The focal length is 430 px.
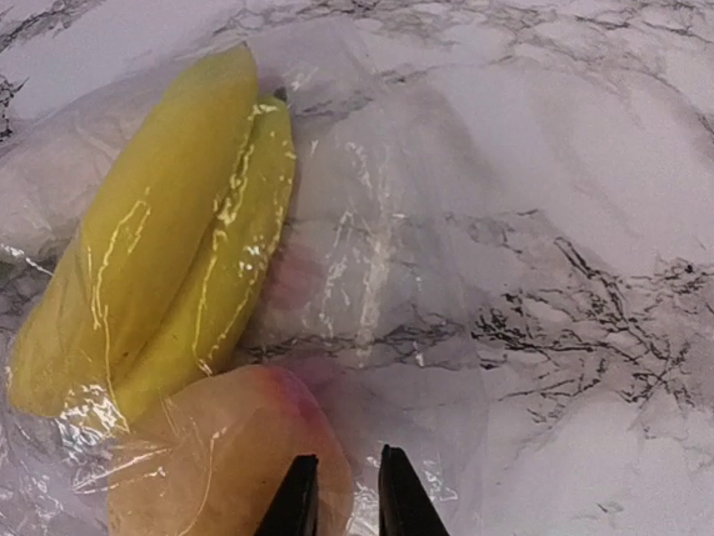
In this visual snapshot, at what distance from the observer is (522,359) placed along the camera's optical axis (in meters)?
0.152

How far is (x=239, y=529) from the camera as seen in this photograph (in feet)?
0.311

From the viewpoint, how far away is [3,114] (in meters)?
0.188

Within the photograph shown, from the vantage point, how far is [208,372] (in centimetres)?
12.7

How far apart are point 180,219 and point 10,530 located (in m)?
0.228

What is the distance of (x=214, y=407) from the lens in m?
0.112

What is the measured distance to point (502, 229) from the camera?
6.15 inches

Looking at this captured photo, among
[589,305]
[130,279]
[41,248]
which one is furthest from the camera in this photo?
[589,305]

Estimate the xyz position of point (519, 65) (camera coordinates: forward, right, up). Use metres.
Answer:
(0.161, 0.070, 0.085)

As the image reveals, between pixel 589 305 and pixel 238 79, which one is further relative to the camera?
pixel 589 305

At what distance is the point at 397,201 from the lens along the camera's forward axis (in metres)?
0.161

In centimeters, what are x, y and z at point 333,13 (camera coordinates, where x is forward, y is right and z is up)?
(17.1, -1.0, 11.5)

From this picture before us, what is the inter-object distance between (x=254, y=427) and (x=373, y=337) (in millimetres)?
61

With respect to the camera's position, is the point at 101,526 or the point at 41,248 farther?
the point at 101,526

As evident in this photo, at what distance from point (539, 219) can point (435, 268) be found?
0.045m

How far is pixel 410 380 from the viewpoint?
15.5 centimetres

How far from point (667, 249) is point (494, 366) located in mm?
90

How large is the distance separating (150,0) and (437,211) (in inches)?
7.42

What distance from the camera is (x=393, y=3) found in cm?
16.8

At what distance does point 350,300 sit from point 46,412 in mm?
118

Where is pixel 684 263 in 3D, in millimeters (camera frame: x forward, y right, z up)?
(147, 139, 1)

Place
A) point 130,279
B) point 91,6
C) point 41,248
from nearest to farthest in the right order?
point 130,279 → point 41,248 → point 91,6

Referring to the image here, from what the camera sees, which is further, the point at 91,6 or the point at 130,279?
the point at 91,6
